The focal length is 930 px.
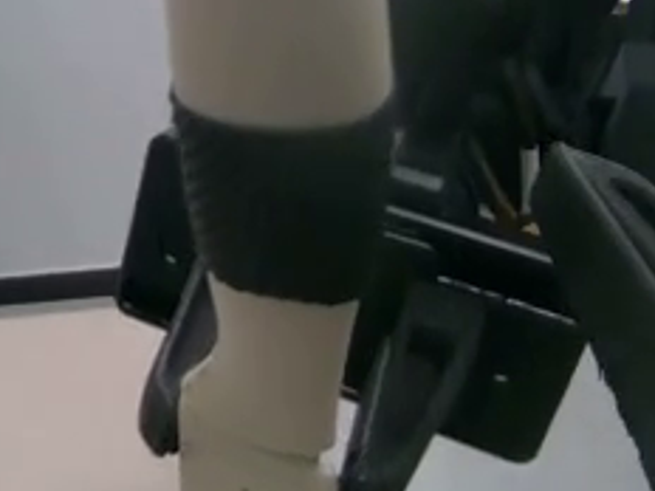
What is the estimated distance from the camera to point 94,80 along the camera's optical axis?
1496 millimetres

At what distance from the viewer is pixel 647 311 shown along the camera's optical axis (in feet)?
0.36

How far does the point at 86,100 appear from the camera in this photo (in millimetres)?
1504

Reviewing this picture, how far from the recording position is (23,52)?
1478 millimetres

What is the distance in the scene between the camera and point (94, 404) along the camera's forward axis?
28.89 inches

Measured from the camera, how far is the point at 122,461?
2.171 ft

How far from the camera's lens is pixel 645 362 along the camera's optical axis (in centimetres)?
11.1

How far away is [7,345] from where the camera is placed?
0.81 metres

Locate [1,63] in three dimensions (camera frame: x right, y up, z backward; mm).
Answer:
(-548, 308, -1471)

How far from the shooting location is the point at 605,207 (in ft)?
0.40
